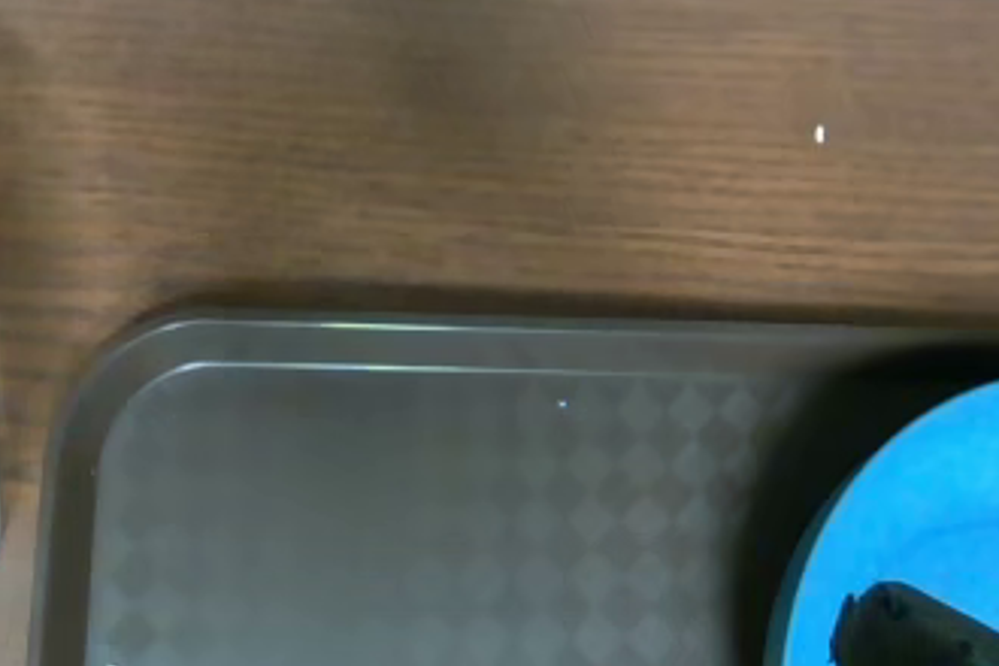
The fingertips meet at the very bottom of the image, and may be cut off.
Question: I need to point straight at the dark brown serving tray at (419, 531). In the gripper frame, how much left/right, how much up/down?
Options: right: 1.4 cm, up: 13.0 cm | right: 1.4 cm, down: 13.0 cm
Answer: right: 1.4 cm, down: 13.0 cm

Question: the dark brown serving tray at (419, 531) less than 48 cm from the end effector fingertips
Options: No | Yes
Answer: Yes

